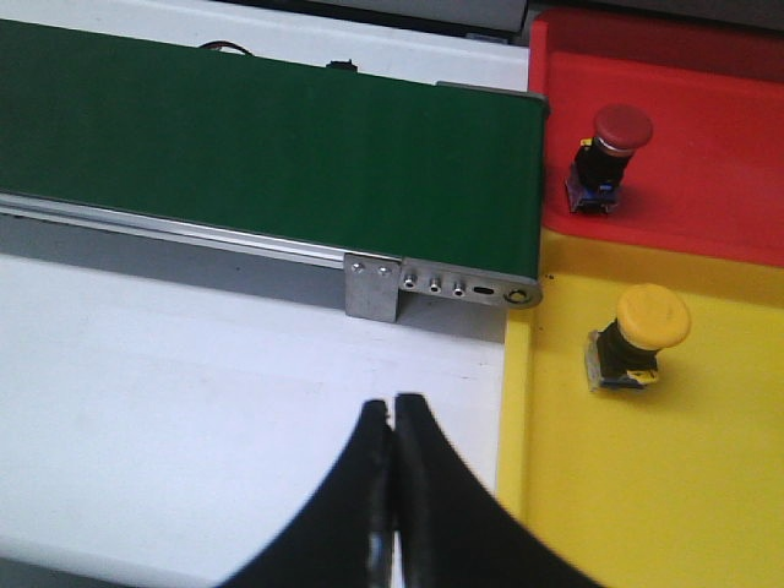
Input: If the photo were rotated 180 degrees, which side of the red cap located at (x=625, y=128) would the metal bracket located at (x=371, y=276) be on, right or left?
Output: Right
Input: Which way would a fan aimed from the metal bracket located at (x=371, y=276) at the red cap located at (x=625, y=128) push the air, left or right as seen by the camera?
Output: Right
